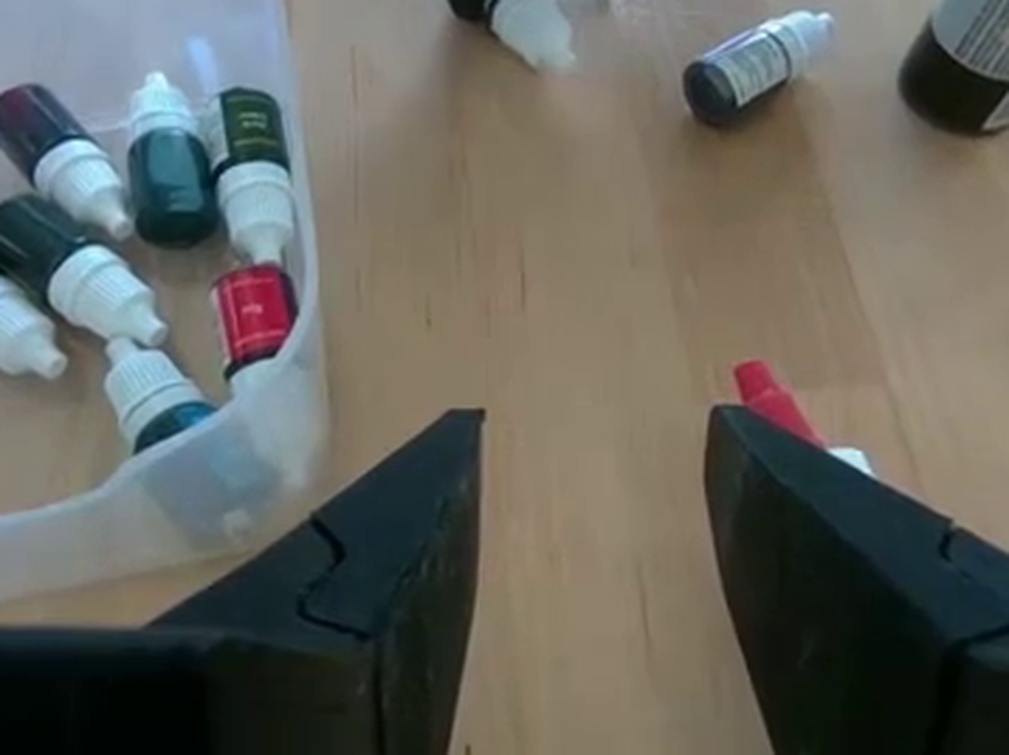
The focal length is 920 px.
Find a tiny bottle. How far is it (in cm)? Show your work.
Pixel: (38, 130)
Endpoints: (38, 188), (95, 138)
Size in the image = √((95 - 38)² + (188 - 138)²) = 76 px
Physical size ≈ 1.8 cm
Distance from the camera = focal length · physical size / size in the image = 920 · 1.8 / 76 = 21.8 cm
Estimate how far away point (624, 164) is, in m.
0.243
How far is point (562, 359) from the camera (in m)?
0.214
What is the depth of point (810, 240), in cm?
23.2
